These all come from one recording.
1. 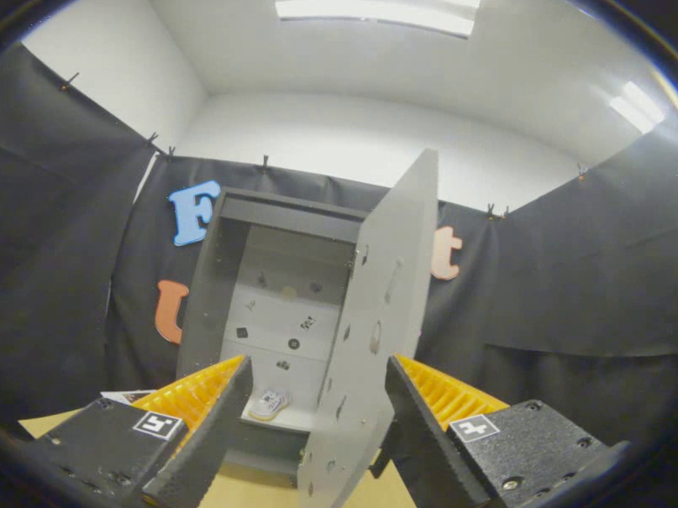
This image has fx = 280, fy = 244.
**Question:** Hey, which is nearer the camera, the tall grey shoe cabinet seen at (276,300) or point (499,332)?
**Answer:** The tall grey shoe cabinet seen at (276,300)

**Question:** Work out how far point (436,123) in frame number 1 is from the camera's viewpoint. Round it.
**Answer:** 1.68 meters

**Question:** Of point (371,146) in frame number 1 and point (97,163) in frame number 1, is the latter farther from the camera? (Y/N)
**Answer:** N

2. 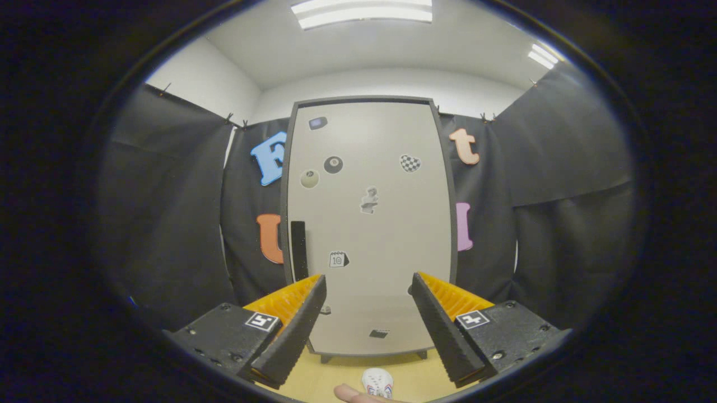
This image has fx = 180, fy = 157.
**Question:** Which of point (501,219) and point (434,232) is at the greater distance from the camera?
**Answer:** Point (501,219)

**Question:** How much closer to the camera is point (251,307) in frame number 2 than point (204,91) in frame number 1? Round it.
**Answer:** 1.66 meters

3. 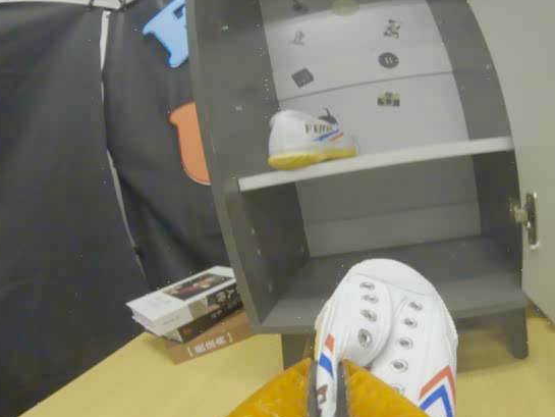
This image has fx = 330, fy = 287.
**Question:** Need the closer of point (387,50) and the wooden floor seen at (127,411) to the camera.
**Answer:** The wooden floor seen at (127,411)

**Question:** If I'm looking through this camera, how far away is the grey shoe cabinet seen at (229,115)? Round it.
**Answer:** 0.42 meters

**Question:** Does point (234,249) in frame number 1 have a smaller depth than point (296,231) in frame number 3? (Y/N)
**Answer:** N

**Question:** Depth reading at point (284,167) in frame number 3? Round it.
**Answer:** 0.38 meters

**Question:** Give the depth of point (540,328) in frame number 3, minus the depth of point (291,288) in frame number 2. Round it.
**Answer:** 0.22 meters

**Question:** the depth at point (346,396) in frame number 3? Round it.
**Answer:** 0.10 meters

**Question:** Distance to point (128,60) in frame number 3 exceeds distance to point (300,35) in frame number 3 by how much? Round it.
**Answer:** 0.40 meters

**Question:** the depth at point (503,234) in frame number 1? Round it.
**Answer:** 1.18 meters

